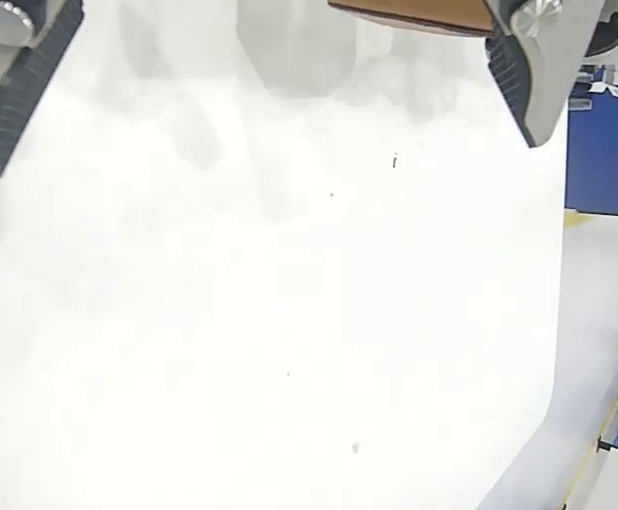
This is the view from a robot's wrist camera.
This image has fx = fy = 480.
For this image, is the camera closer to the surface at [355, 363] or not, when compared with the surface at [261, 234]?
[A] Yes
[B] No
B
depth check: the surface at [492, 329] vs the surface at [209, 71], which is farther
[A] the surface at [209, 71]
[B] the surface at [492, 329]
B
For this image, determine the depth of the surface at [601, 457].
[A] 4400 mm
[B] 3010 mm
A
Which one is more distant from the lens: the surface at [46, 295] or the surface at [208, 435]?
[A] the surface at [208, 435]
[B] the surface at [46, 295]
A
